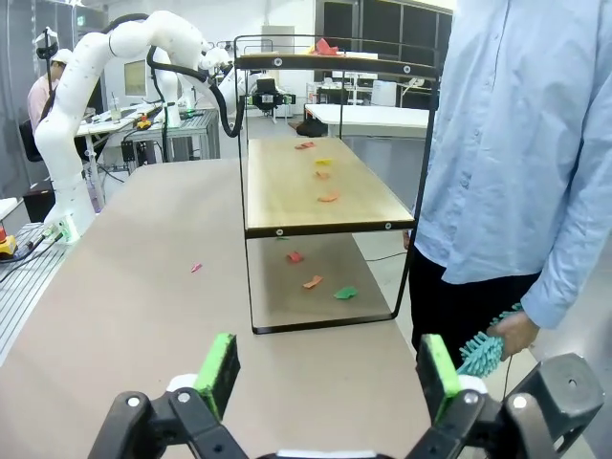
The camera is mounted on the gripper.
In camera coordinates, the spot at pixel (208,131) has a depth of 2474 millimetres.
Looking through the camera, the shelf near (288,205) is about 425 millimetres away.
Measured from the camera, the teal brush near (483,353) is 479 millimetres away.
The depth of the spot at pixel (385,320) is 474 millimetres.
